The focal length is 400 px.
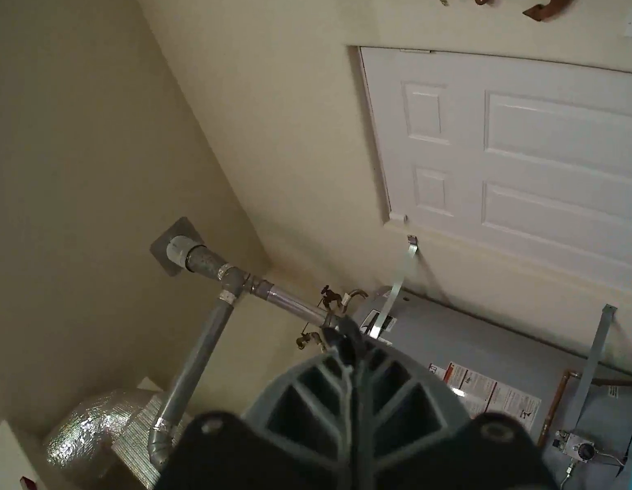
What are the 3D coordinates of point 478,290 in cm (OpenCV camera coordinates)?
(73.5, 20.8, 174.1)

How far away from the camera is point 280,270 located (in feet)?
9.82

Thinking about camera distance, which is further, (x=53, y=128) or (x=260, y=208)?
(x=260, y=208)

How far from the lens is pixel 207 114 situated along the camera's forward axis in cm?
210.7

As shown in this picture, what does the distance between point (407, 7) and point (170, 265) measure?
190.2 centimetres

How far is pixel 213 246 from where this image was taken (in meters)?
2.59

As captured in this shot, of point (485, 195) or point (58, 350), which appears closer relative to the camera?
point (485, 195)

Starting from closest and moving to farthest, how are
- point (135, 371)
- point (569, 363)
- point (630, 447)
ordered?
point (630, 447)
point (569, 363)
point (135, 371)

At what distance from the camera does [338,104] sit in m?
1.47

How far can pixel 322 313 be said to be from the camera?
2.17 m

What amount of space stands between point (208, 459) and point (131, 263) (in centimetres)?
232.4

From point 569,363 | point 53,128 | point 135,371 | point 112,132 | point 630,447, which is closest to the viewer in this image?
point 630,447

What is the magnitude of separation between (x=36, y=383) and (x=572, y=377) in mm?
2444

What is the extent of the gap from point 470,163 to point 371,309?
0.85 meters

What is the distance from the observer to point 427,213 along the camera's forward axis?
165.8 cm

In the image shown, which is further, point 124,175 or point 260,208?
point 260,208

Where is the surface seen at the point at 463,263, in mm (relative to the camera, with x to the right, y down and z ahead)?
(643, 83, 1684)

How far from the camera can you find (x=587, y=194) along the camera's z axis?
112.4cm

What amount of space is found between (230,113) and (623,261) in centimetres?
180.9

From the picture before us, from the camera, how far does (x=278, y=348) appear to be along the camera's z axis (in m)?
2.54

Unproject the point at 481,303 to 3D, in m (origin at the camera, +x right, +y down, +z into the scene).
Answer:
(0.770, 0.278, 1.790)

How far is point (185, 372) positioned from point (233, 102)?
126.4 cm

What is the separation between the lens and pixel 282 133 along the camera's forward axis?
1.83m
